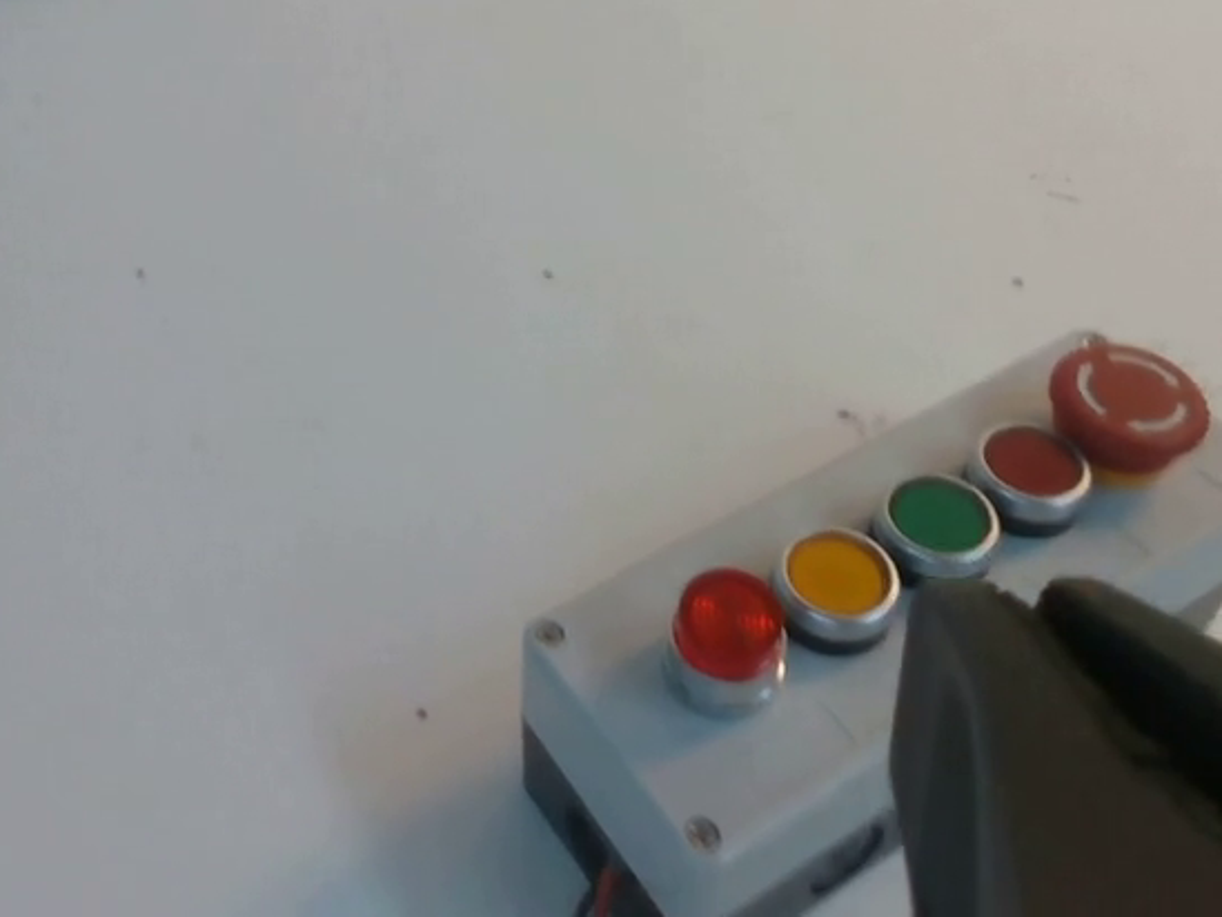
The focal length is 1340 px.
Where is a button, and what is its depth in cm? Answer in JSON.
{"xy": [1129, 406], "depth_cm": 34.9}
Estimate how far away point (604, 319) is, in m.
0.498
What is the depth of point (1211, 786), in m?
0.083
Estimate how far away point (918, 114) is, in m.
0.585
